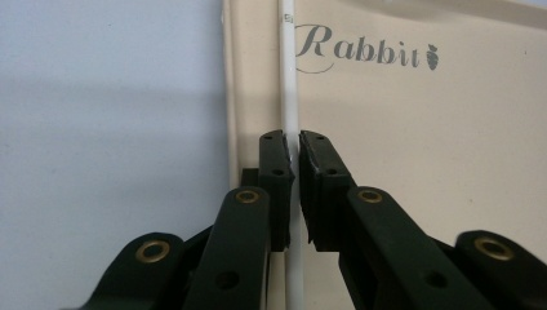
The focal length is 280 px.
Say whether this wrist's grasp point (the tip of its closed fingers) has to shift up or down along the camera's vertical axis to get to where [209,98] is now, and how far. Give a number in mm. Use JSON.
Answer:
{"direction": "up", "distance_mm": 19}

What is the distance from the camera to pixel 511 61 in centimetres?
18.9

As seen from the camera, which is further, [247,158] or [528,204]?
[528,204]

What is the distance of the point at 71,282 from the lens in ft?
0.278

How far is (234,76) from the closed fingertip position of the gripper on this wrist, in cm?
3.9

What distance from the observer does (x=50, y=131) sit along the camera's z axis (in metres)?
0.097

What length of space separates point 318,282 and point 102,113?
10.0 cm

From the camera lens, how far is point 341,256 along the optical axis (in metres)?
0.080

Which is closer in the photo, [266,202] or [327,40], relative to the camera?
[266,202]

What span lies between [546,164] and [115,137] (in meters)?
0.227

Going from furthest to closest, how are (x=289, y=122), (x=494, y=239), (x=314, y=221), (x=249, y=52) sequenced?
(x=249, y=52) > (x=289, y=122) > (x=314, y=221) > (x=494, y=239)

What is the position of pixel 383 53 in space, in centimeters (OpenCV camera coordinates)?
(6.1, -5.6, 15.5)

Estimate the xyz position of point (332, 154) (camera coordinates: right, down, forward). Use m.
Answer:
(0.019, 0.000, 0.089)

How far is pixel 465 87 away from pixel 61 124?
20.3 centimetres

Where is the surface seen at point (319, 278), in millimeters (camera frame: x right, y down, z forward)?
(16, 43, 98)

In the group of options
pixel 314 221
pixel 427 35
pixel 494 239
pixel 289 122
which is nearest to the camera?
pixel 494 239

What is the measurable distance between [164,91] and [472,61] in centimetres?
18.5

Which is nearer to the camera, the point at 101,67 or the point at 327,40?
the point at 101,67

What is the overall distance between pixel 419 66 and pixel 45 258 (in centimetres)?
19.0

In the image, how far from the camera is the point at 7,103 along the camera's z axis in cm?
9.6

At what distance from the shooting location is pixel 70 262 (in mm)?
86

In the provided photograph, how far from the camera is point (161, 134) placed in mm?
109

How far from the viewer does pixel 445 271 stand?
0.165 ft

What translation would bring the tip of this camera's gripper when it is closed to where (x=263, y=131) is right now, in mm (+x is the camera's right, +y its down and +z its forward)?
(-9, -5, 5)

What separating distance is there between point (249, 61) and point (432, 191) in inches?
4.16

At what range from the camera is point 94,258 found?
0.291ft

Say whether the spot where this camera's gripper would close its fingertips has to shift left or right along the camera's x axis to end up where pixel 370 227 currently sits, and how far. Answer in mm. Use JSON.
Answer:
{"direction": "right", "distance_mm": 17}
